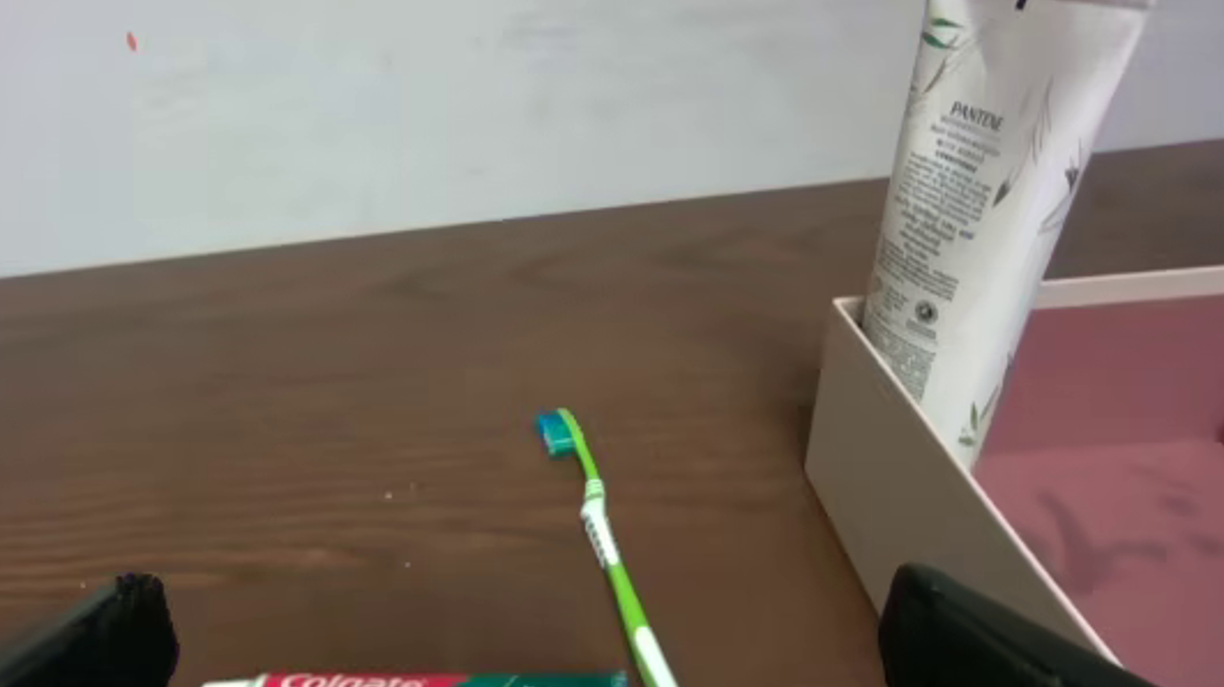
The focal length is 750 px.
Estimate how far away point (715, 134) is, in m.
0.603
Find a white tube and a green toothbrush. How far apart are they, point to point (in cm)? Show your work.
White tube: pixel (1033, 28), depth ≈ 20.7 cm
Green toothbrush: pixel (561, 432), depth ≈ 37.5 cm
Offset across the image ≈ 17.9 cm
Depth offset = 37.5 − 20.7 = 16.8 cm
Total distance = √(offset across the image² + depth offset²) = √(17.9² + 16.8²) = 24.5 cm
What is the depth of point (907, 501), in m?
0.248
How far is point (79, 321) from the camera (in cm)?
53.6
